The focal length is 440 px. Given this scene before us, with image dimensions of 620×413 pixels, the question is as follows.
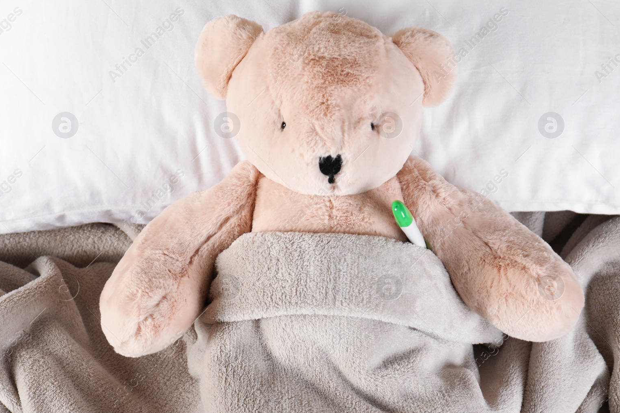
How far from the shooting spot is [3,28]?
0.80 meters

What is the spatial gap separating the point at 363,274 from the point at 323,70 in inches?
10.8

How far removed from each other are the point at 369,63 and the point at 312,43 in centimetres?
8

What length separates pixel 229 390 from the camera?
575mm

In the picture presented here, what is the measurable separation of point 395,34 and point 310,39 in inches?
5.7

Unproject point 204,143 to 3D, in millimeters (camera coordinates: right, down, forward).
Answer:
(-191, -114, 791)

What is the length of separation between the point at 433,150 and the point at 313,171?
12.7 inches

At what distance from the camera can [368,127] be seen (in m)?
0.57

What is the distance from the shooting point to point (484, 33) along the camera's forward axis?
2.49 ft

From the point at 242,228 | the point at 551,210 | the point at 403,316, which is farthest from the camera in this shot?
the point at 551,210

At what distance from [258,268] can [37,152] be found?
1.57ft

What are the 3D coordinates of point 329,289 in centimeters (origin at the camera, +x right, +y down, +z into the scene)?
(3, 11, 58)

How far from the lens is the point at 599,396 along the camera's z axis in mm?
705

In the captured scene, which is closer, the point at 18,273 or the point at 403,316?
the point at 403,316

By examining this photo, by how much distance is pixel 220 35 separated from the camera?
0.63 metres

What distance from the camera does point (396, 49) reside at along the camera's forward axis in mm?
618

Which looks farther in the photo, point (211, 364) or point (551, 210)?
point (551, 210)

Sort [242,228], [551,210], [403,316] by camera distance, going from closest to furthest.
1. [403,316]
2. [242,228]
3. [551,210]

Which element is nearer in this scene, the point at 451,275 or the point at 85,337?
the point at 451,275

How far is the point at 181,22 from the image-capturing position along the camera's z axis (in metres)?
0.77

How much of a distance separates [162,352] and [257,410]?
11.4 inches

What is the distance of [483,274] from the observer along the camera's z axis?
2.06ft

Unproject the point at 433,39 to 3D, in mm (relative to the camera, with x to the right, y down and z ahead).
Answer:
(177, -240, 626)
